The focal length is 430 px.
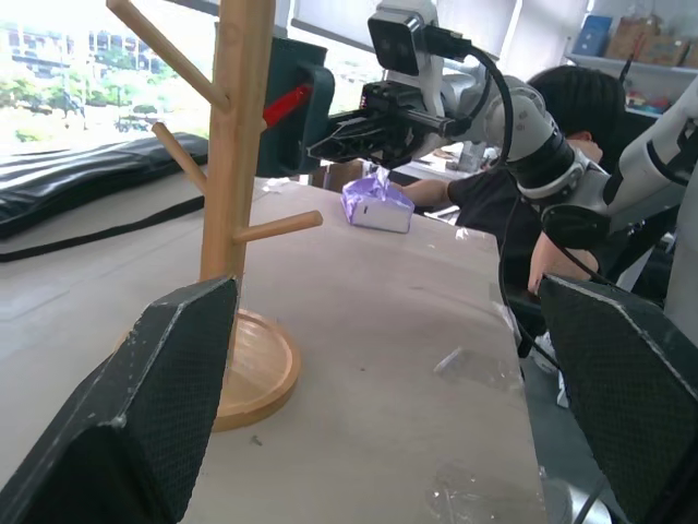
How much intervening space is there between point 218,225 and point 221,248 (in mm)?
15

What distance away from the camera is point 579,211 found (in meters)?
0.413

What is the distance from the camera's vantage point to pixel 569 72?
0.951 meters

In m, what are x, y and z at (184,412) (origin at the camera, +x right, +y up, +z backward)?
(-0.027, -0.024, -0.070)

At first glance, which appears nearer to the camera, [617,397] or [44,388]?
[617,397]

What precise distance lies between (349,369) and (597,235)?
0.279 metres

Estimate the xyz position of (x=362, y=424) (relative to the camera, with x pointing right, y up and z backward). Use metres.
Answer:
(0.009, -0.108, -0.288)

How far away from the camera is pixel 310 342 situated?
1.189 feet

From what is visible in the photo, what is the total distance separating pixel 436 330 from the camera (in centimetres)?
42.5

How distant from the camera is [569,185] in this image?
41.9cm

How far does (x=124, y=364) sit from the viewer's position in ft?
0.206

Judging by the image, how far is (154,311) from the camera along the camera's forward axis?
0.239 ft

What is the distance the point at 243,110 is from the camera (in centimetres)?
23.2

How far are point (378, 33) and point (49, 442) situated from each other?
1.088 feet

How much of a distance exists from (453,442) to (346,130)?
0.764 feet

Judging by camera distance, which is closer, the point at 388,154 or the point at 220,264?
the point at 220,264

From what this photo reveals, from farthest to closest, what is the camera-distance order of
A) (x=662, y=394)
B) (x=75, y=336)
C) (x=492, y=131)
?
(x=492, y=131) > (x=75, y=336) > (x=662, y=394)

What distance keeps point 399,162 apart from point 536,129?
13.6 centimetres

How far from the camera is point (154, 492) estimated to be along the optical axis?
0.062 meters

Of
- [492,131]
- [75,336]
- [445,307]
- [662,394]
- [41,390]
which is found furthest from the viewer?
[445,307]

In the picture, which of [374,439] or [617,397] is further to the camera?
[374,439]

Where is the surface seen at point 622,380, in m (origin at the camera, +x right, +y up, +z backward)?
(0.046, -0.020, -0.072)

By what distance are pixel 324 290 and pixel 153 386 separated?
1.272ft
